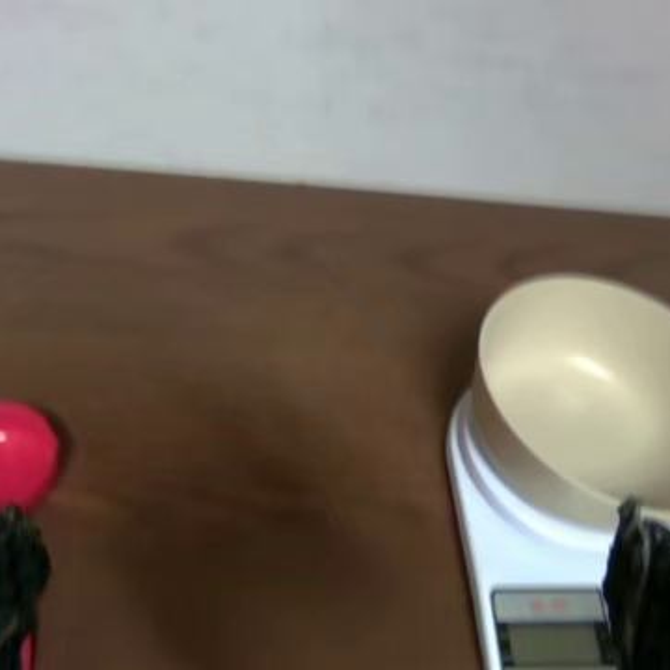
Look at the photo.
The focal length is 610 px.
Input: Judging by the image, which way, down or up, should the bowl at pixel x=616, y=412 go to reach the white scale at pixel x=535, y=555?
Output: down
Input: Which way should the gripper move sideways to get away from the white scale at pixel x=535, y=555, left or right?
Output: left
Input: Is my hand over to the right of the bowl at pixel x=616, y=412? Write 1 for yes and 0 for no.
Output: 0
